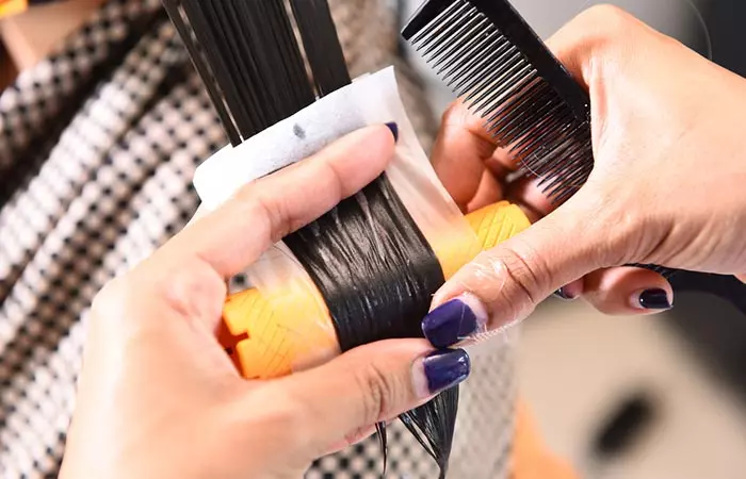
### What is the maximum extent of the orange perm rod? (in cm)
8.2 centimetres

